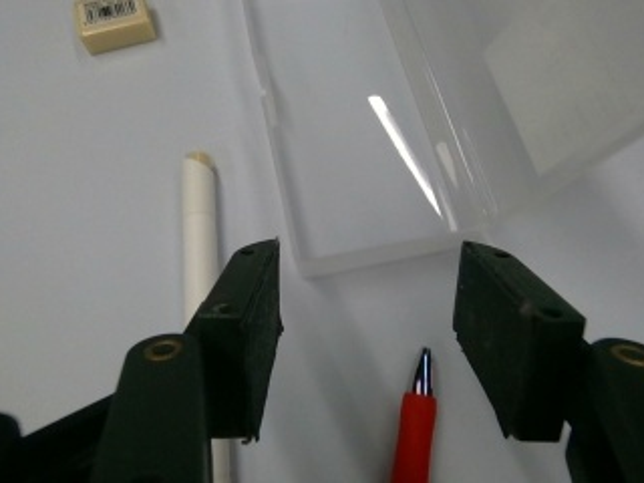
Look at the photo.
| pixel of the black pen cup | black pen cup not found |
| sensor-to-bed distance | not found |
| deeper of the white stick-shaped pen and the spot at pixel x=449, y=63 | the spot at pixel x=449, y=63 |
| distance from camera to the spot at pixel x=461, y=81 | 203 millimeters |
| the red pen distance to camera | 140 millimeters |
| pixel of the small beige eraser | x=115, y=23 |
